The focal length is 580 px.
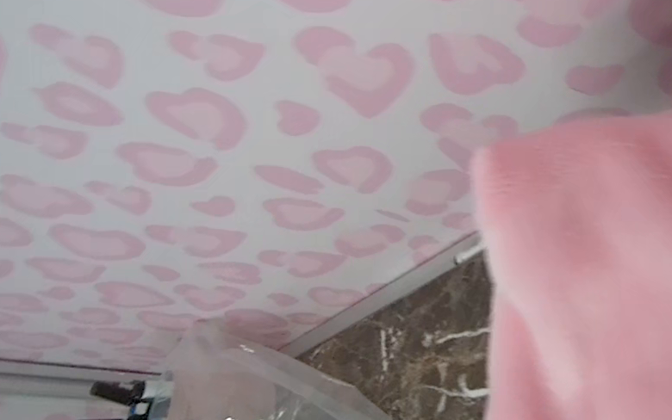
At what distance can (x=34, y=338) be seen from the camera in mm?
845

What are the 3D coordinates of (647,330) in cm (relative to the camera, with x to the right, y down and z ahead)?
(10.9, 4.1, 18.9)

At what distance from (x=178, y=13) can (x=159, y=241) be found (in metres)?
0.288

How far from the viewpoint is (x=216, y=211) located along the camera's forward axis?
1.777ft

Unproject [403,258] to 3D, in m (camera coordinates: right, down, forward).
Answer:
(0.072, 0.045, 0.597)

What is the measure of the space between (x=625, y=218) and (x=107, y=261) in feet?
1.796

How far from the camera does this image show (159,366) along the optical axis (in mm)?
961

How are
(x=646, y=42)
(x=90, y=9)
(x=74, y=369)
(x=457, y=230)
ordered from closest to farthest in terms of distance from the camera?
(x=646, y=42), (x=90, y=9), (x=457, y=230), (x=74, y=369)

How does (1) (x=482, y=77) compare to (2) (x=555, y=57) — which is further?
(1) (x=482, y=77)

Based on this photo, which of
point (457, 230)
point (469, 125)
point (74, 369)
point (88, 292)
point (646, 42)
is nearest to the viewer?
point (646, 42)

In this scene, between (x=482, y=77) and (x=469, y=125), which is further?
(x=469, y=125)

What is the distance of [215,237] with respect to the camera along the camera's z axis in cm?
58.5

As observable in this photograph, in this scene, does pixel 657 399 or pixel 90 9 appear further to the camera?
pixel 90 9

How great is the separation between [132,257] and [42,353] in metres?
0.344

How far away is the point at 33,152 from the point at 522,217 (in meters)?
0.392

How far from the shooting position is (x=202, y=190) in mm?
513

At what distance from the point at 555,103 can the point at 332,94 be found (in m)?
0.149

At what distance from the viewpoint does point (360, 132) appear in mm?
423

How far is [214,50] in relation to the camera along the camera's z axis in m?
0.368

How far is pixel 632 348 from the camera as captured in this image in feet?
0.637

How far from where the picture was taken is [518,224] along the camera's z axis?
210 mm

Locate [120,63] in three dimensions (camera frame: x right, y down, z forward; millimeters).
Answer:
(-122, -84, 389)

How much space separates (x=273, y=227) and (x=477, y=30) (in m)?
0.293
